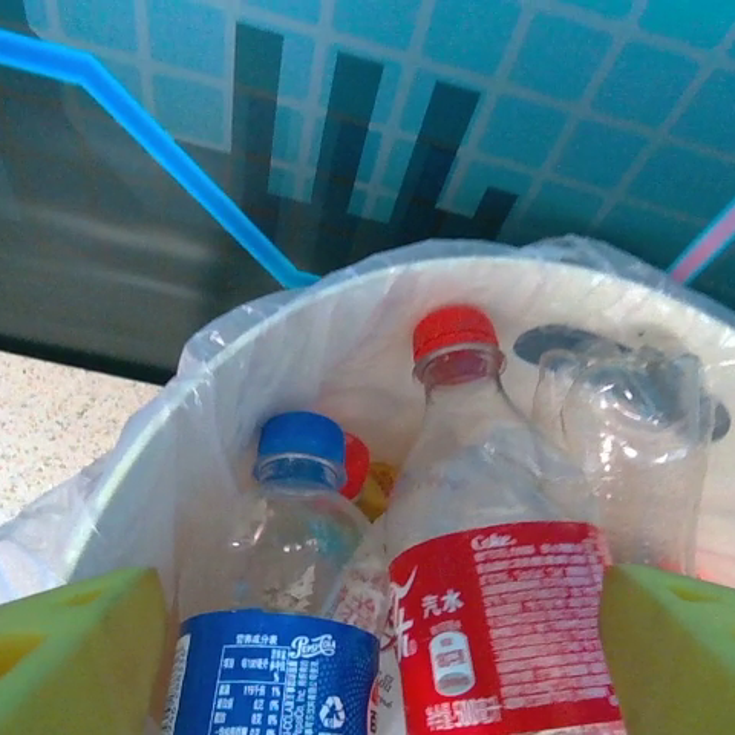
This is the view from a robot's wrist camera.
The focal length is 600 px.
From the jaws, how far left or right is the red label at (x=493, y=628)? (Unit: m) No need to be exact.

right 0.03

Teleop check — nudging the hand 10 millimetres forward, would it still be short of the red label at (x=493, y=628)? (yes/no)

yes

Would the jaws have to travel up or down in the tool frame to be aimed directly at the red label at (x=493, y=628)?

down

